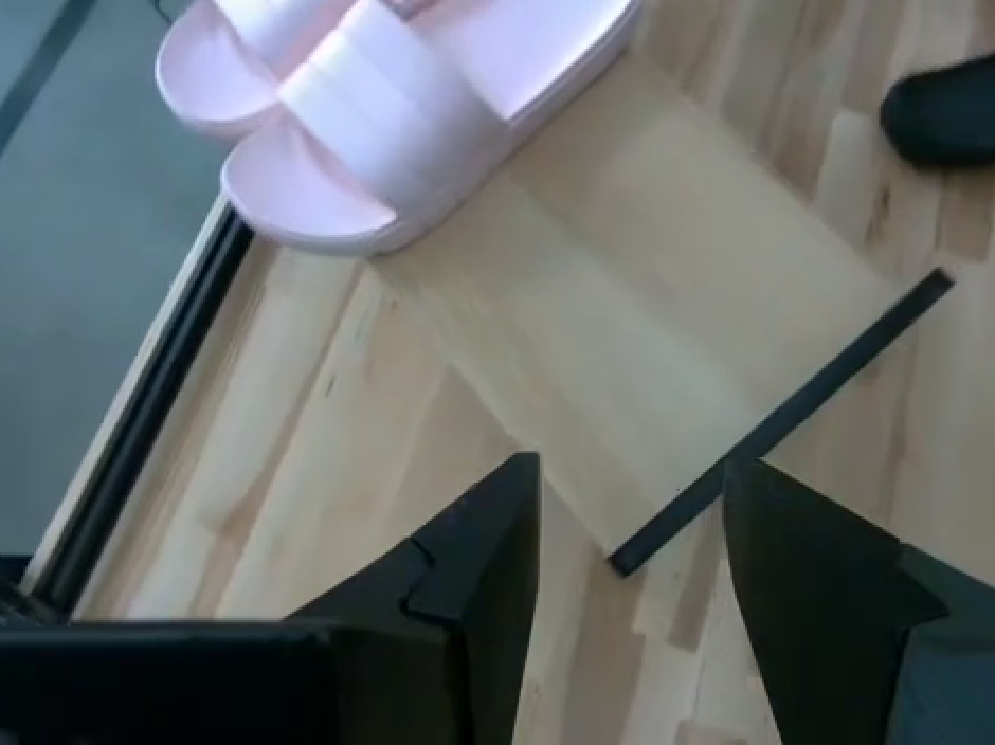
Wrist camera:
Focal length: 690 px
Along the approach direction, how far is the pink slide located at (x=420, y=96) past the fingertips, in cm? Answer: roughly 24.9 centimeters
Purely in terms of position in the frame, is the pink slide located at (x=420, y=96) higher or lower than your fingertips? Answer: higher
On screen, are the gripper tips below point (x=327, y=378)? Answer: yes
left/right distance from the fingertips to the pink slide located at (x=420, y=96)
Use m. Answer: 0.087 meters left
